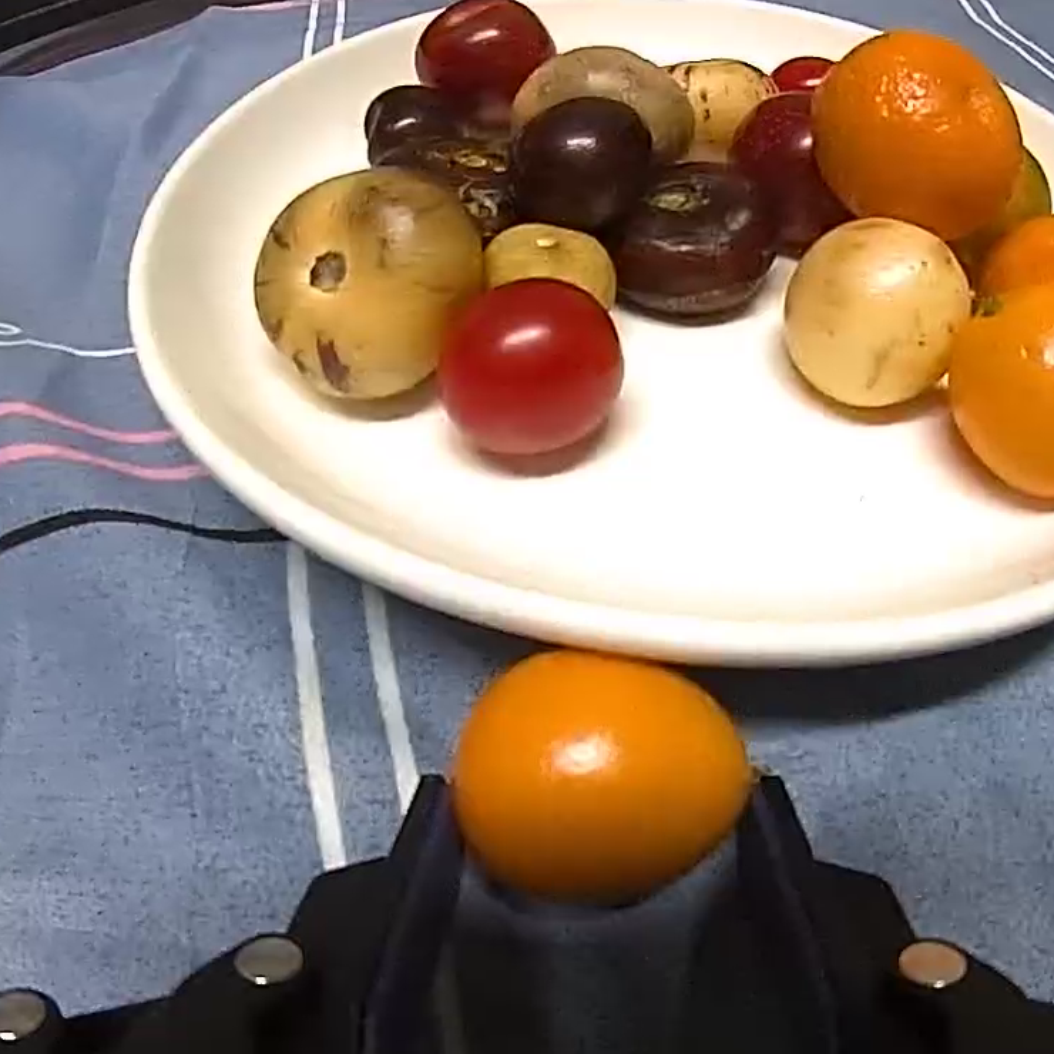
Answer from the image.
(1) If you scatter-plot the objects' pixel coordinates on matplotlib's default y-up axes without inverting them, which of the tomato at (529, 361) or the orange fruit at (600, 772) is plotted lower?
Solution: The tomato
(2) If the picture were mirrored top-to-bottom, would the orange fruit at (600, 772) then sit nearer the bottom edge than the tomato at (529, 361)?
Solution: No
